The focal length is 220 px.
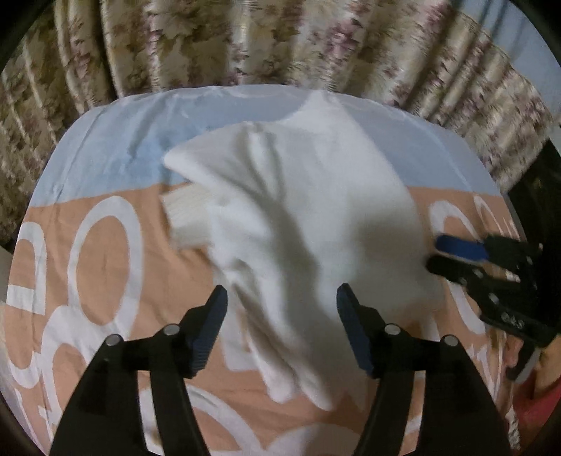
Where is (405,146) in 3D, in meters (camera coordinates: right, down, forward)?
(0.217, -0.146, 0.309)

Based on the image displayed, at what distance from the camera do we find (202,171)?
16.3 centimetres

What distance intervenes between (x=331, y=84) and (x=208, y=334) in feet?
1.915

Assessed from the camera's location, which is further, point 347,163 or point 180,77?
point 180,77

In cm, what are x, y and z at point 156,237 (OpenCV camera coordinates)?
(-11.2, 0.7, 17.3)

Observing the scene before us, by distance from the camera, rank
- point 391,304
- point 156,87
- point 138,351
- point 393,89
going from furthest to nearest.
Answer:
point 393,89
point 156,87
point 391,304
point 138,351

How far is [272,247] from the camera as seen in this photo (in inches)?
6.01

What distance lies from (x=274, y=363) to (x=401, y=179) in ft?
0.898

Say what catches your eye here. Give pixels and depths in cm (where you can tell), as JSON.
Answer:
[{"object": "white garment", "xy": [315, 218], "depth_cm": 17.2}, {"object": "red sleeve", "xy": [539, 410]}]

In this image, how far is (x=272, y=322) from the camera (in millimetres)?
141

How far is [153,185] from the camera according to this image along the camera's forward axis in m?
0.198

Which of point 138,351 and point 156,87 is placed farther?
point 156,87

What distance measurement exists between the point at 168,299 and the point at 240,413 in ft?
0.351

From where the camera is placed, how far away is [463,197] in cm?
28.9

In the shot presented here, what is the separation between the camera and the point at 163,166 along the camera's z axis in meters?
0.211

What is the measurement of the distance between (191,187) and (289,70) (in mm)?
550

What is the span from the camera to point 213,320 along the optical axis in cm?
8.9

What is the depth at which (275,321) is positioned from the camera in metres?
0.140
